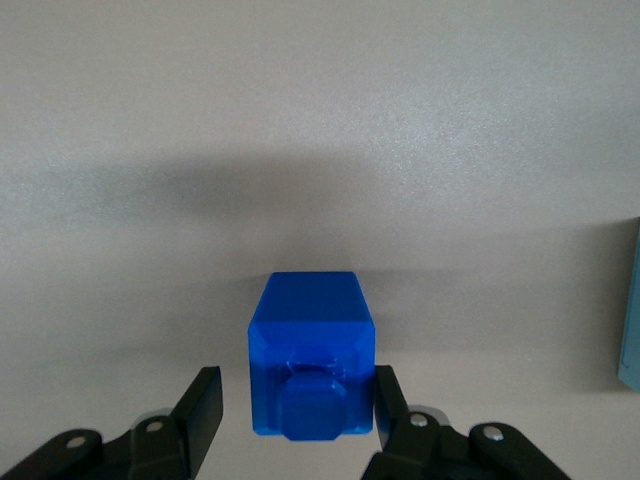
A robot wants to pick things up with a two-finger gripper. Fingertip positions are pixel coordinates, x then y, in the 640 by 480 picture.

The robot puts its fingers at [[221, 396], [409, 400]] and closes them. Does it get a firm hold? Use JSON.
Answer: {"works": true}

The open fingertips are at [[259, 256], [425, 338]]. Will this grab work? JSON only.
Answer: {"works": false, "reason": "slips"}

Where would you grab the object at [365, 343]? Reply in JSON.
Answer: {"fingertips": [[230, 356], [395, 357]]}

